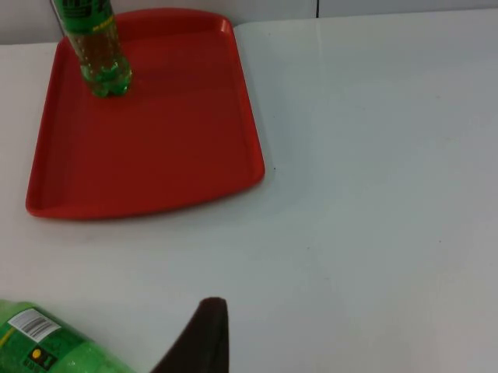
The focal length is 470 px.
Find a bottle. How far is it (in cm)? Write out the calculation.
Pixel: (89, 22)
Edges: (75, 51), (118, 37)
Size in the image = sqrt((118 - 75)**2 + (51 - 37)**2) = 45 px
Physical size ~ 5.4 cm
Distance from the camera = focal length * physical size / size in the image = 470 * 5.4 / 45 = 56.4 cm
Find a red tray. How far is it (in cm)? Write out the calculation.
Pixel: (173, 144)
Edges: (39, 129), (247, 95)
Size in the image = sqrt((247 - 39)**2 + (129 - 95)**2) = 211 px
Physical size ~ 25.5 cm
Distance from the camera = focal length * physical size / size in the image = 470 * 25.5 / 211 = 56.8 cm
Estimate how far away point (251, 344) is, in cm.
40.0
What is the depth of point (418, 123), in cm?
55.8
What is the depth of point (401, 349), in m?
0.389
